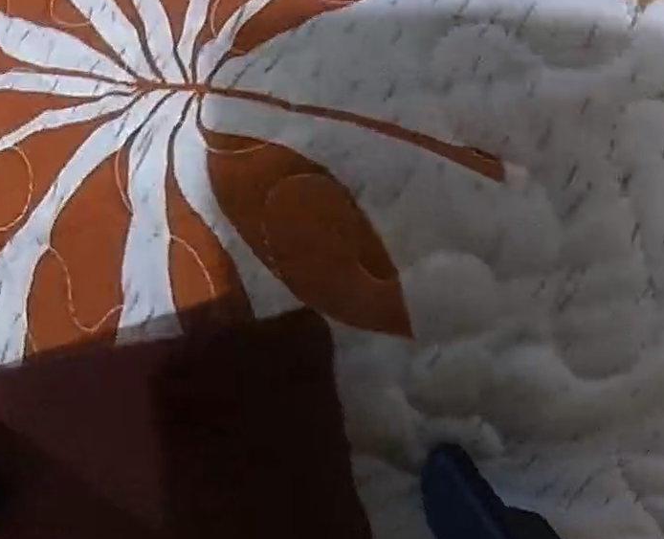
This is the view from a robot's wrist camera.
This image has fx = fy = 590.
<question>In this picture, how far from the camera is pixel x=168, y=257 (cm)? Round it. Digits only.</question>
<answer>12</answer>
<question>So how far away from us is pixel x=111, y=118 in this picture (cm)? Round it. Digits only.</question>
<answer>12</answer>
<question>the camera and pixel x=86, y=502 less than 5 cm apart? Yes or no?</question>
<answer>no</answer>
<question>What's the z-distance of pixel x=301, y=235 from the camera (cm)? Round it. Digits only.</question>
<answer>11</answer>
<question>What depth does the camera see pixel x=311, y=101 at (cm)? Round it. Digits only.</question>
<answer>11</answer>
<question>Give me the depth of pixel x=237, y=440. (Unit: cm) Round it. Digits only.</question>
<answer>11</answer>
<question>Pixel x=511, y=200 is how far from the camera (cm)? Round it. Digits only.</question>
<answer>10</answer>
